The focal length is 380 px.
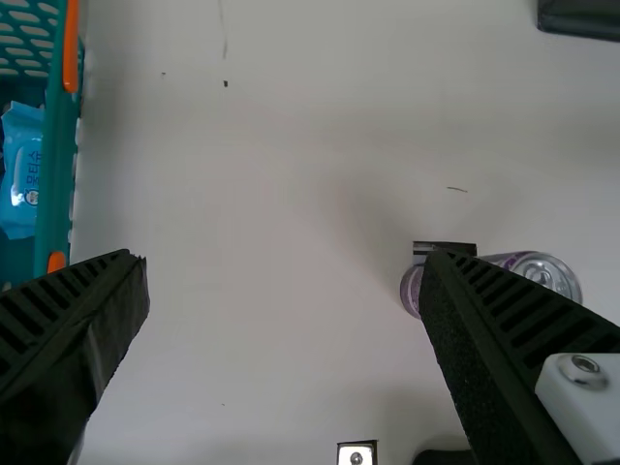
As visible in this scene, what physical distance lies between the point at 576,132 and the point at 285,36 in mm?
345

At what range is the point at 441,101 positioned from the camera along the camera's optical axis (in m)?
0.403

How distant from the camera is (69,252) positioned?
314mm

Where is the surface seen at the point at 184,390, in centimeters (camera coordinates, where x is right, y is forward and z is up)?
(-10.8, 32.2, -14.1)

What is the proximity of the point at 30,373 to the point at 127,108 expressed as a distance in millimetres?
330

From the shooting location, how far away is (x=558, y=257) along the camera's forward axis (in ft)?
1.323

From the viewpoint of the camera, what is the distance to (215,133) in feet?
1.169

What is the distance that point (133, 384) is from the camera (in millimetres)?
316

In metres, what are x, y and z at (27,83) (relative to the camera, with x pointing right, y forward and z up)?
(-0.341, 0.451, 0.172)

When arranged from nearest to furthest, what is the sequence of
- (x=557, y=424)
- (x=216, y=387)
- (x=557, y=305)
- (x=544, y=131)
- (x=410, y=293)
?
1. (x=557, y=424)
2. (x=557, y=305)
3. (x=216, y=387)
4. (x=410, y=293)
5. (x=544, y=131)

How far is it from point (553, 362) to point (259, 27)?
1.297 ft

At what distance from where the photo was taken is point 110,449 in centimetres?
30.6

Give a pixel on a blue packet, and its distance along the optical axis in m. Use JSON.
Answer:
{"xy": [24, 170], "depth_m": 0.392}

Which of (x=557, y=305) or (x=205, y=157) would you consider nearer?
(x=557, y=305)

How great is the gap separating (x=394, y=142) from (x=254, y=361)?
0.252 meters

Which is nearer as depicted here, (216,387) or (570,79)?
(216,387)

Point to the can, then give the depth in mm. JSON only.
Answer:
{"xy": [547, 272], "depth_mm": 245}

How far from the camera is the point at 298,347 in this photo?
0.343 meters

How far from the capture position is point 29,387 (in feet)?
0.211
